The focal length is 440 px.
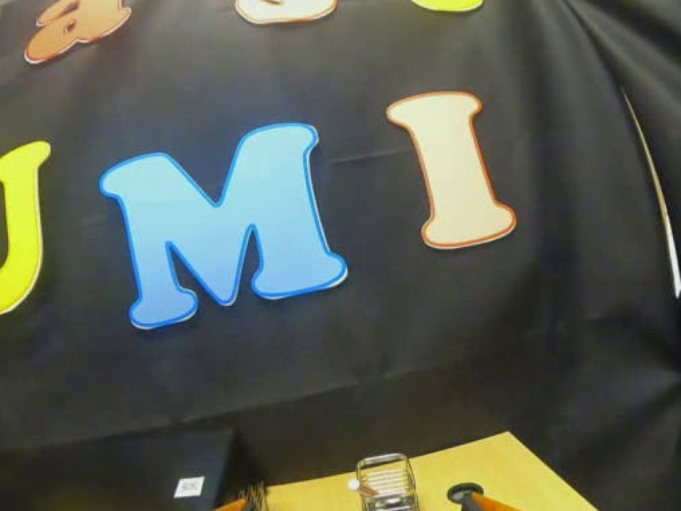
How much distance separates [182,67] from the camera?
61.8 cm

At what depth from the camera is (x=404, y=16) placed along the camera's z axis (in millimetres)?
664

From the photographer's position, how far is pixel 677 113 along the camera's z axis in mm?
531

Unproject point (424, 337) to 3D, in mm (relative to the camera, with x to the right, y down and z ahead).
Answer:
(133, 144, 656)

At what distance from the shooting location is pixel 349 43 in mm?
651

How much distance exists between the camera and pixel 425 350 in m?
0.656

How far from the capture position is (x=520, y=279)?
0.676m

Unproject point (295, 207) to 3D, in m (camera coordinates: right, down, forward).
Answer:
(-0.066, -0.082, 0.633)

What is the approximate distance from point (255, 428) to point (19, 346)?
44.8 cm

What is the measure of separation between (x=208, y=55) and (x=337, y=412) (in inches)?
27.60

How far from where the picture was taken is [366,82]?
0.652m

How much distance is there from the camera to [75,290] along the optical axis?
59.0cm

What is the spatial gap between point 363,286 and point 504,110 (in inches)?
16.82

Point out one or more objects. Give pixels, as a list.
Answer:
- small glass jar (389, 496)

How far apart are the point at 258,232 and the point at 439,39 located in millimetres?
503
